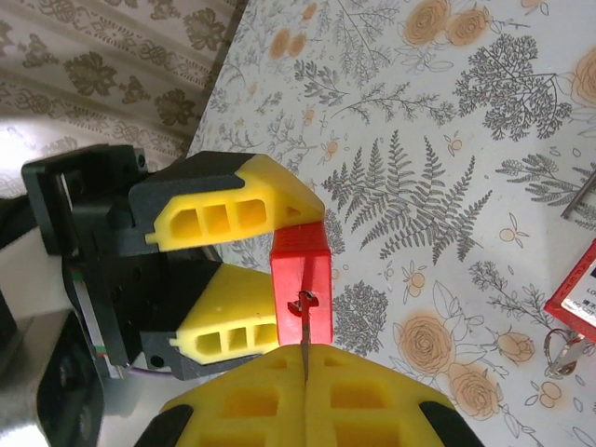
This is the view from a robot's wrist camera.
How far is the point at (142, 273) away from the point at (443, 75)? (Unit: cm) 25.0 cm
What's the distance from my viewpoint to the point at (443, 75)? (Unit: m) 0.274 m
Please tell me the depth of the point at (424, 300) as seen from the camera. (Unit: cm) 25.5 cm
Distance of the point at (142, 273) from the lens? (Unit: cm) 15.8 cm
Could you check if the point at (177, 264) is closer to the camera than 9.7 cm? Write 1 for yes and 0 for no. 0
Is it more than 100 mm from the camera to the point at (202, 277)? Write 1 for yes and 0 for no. 1
